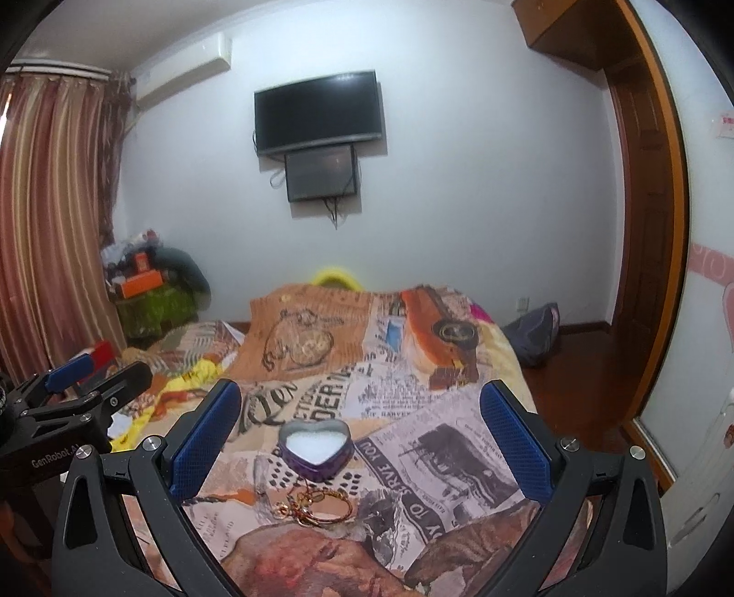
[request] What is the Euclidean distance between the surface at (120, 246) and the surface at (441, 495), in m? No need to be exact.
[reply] 2.26
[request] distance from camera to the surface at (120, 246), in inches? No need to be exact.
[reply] 58
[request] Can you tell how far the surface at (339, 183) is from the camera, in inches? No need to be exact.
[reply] 57
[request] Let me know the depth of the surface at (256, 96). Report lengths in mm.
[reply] 1308
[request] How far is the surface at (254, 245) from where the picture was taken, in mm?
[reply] 1697
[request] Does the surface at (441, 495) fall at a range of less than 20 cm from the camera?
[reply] no
